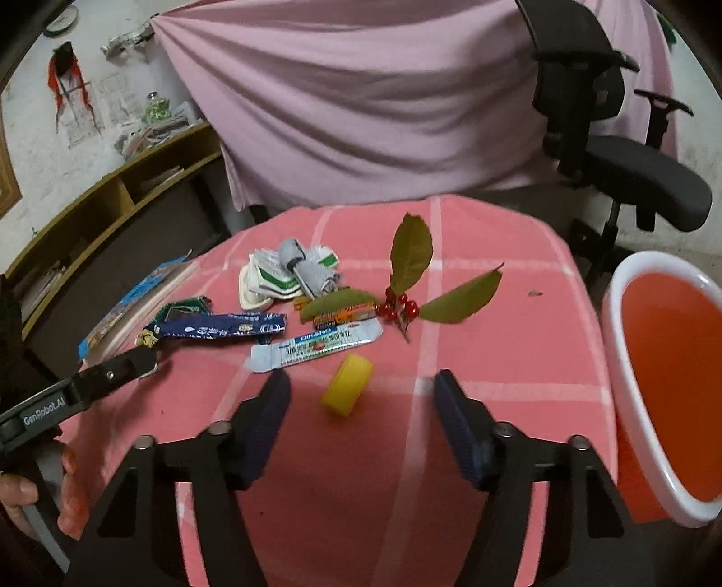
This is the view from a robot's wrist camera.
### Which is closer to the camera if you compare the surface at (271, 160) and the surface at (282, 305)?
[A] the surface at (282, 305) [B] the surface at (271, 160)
[A]

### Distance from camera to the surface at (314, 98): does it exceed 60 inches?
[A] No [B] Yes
[A]

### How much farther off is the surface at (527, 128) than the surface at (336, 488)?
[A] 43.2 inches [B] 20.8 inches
[B]

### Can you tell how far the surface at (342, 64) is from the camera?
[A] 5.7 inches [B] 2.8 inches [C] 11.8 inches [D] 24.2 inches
[D]

